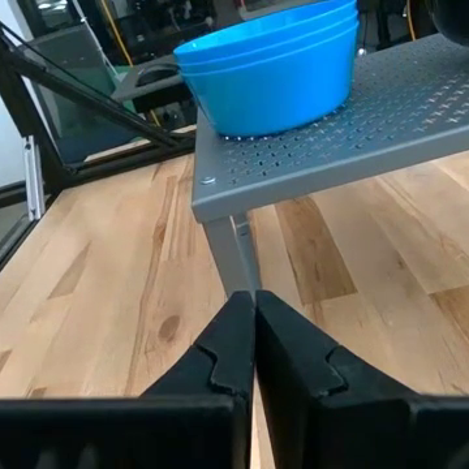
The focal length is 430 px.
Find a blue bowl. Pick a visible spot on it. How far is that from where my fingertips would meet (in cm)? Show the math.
Where the fingertips would meet: at (254, 309), depth ≈ 10.9 cm
Blue bowl: at (265, 97), depth ≈ 24.6 cm
Ahead = object depth − fingertip depth = 24.6 − 10.9 = 13.7 cm
Right of the fingertips ≈ 2.0 cm
Down from the fingertips ≈ -10.0 cm
Total distance = √(ahead² + right² + down²) = √(13.7² + 2.0² + (-10.0)²) = 17.1 cm
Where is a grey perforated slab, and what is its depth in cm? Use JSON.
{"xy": [435, 104], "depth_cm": 23.6}
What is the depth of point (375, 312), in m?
0.302
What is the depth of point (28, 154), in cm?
71.4
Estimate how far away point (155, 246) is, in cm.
48.8
